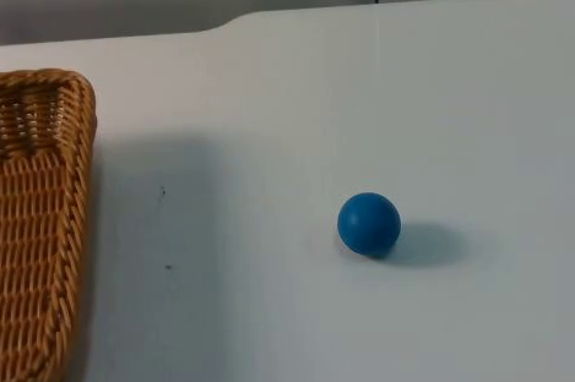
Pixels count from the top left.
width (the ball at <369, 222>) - 4.4 cm
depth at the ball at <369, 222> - 49.6 cm
